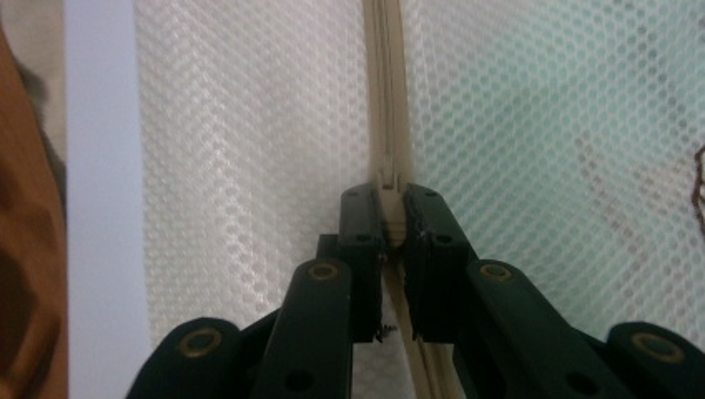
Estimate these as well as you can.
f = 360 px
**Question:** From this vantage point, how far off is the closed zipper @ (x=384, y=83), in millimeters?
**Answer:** Depth: 105 mm.

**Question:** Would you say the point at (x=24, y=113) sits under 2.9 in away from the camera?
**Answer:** no

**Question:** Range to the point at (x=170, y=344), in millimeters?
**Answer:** It's roughly 56 mm from the lens.

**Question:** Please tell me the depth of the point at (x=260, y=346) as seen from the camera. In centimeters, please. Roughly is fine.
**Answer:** I'd say 6 cm.

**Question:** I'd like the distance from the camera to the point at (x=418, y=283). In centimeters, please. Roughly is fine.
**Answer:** It's about 8 cm away.

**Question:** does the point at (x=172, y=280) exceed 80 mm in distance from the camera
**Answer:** yes

